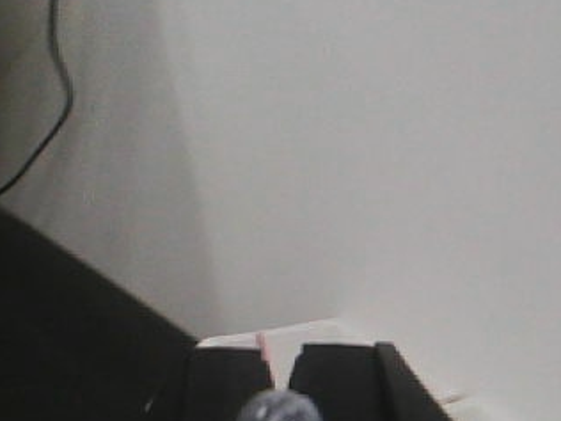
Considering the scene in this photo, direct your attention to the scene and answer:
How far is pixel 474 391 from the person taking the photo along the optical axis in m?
0.808

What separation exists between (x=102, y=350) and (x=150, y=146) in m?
0.261

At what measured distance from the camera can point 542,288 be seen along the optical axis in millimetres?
765

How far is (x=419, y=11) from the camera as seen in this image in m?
0.847

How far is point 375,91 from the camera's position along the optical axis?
880mm

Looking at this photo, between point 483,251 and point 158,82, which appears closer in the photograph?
point 483,251

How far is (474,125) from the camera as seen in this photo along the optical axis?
0.808 metres

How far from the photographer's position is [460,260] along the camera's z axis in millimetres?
817

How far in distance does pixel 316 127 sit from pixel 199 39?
0.702 ft

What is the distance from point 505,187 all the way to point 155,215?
1.565ft

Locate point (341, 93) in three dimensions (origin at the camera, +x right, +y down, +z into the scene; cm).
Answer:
(6.4, -12.2, 90.8)

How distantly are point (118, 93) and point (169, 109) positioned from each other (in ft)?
0.340

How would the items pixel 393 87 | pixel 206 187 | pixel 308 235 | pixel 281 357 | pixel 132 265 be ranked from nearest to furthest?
pixel 281 357 < pixel 393 87 < pixel 308 235 < pixel 206 187 < pixel 132 265

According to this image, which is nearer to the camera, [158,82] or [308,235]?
[308,235]

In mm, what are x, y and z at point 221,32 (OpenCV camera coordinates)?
(-70, -209, 1024)

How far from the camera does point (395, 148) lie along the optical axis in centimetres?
86.6

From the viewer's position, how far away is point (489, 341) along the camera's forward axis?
798mm

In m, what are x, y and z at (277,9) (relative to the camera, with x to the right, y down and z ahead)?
(-0.003, -0.223, 0.967)

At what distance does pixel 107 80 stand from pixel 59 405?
1.537ft

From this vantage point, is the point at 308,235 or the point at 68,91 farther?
the point at 68,91

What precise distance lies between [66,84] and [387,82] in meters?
0.524

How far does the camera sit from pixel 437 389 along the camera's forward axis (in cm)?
83.0

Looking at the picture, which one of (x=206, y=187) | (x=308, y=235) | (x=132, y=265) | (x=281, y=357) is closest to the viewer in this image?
(x=281, y=357)
